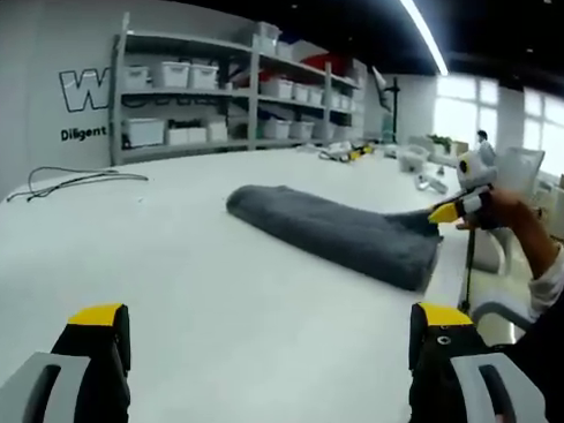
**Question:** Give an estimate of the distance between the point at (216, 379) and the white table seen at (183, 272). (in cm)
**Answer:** 15.6 cm

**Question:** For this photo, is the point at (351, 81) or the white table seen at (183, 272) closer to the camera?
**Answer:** the white table seen at (183, 272)

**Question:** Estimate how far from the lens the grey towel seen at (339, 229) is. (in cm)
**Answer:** 34.4 cm

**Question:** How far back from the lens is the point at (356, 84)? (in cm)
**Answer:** 453.0 cm

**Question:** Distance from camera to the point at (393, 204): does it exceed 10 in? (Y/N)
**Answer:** Y

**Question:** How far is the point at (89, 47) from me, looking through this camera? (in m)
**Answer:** 1.604 m

